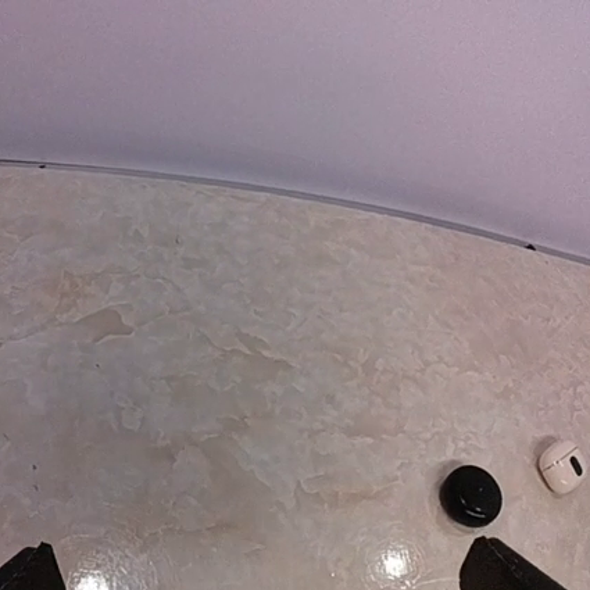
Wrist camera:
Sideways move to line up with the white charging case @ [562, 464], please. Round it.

right by 26 cm

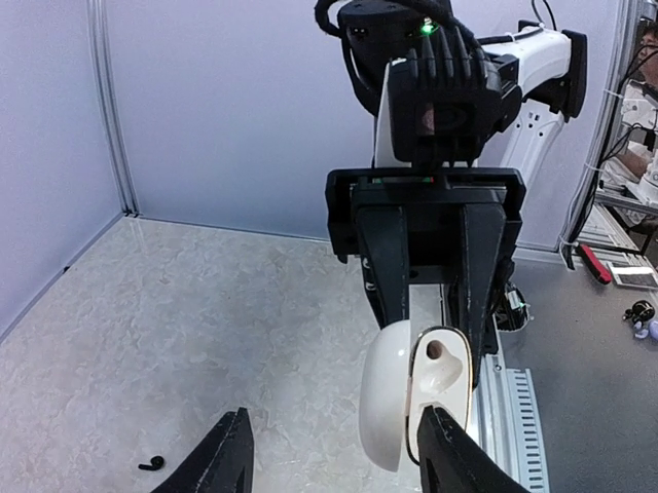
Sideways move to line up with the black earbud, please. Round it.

left by 19 cm

